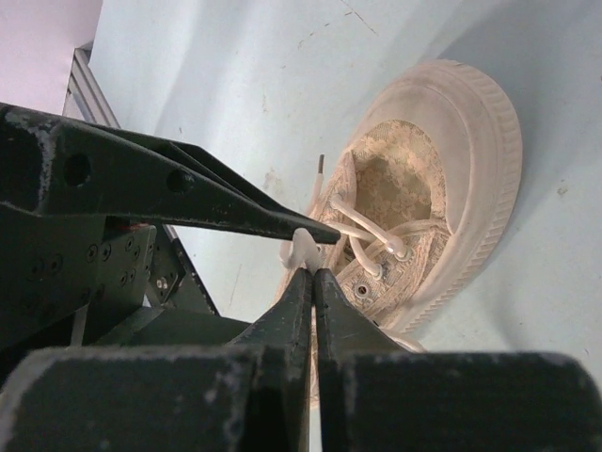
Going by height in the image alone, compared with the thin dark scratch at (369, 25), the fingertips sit lower.
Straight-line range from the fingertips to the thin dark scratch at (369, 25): 20 centimeters.
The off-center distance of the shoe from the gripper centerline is 6 centimeters to the right.
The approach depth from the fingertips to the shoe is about 7 centimeters.
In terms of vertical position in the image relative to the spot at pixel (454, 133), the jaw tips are further down.
